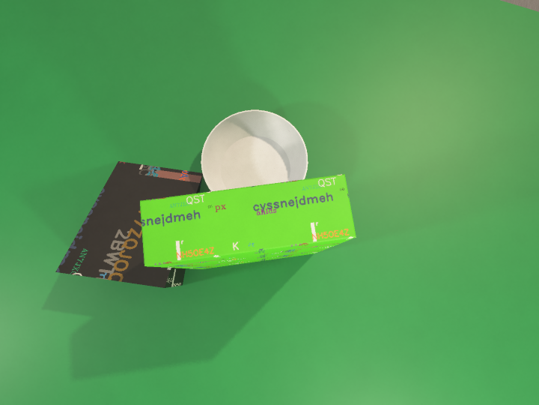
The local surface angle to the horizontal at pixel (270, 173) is 0 degrees.
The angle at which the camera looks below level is 79 degrees.
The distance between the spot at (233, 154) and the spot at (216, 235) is 24.1 centimeters.
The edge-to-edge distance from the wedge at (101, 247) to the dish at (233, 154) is 1.7 centimeters.
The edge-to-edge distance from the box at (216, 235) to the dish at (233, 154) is 1.0 centimeters.
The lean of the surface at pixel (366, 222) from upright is 90 degrees.
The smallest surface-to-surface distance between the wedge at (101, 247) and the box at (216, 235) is 0.7 centimeters.
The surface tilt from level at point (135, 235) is 30 degrees.
